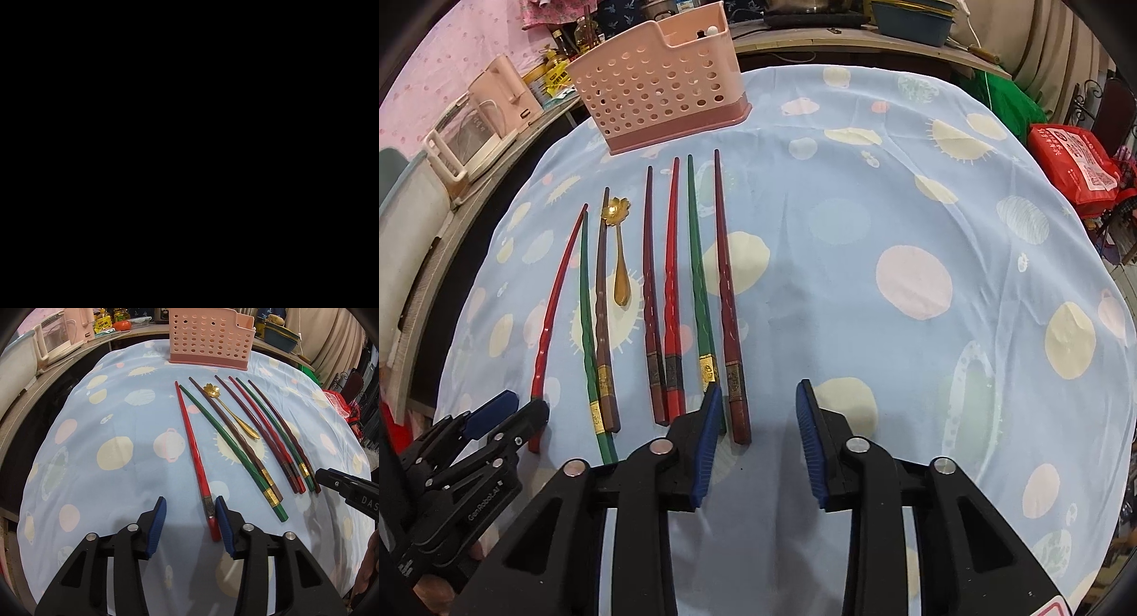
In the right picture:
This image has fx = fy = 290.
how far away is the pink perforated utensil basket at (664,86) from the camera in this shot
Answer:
218 millimeters
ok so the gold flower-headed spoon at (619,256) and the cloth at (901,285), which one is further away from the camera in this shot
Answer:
the gold flower-headed spoon
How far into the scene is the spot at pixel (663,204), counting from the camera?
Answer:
219 millimeters
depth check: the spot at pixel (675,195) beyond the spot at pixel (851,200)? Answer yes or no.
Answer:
yes
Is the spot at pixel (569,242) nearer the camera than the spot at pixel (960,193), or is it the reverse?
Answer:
the spot at pixel (960,193)
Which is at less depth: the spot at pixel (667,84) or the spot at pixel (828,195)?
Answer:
the spot at pixel (828,195)
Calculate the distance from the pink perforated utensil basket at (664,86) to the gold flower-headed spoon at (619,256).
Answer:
192 millimeters
